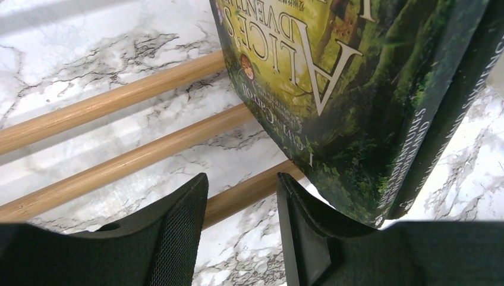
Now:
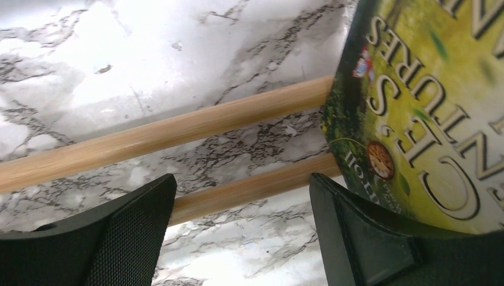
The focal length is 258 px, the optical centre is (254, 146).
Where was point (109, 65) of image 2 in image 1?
hidden
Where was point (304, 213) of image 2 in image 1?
out of view
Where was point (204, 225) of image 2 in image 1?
out of view
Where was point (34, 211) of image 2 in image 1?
out of view
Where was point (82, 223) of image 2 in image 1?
on the gripper
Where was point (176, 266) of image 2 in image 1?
out of view
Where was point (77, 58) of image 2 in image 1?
hidden
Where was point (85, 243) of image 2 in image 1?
on the gripper
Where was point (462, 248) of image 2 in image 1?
on the gripper
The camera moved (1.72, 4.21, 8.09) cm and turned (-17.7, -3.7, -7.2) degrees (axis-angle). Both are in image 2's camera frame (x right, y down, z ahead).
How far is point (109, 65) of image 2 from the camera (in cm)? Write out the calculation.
Same point in image 1: hidden, so can't triangulate
Estimated depth ≈ 15.8 cm
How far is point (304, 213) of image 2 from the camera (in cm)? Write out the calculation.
Same point in image 1: out of view, so can't triangulate
Estimated depth ≈ 20.8 cm
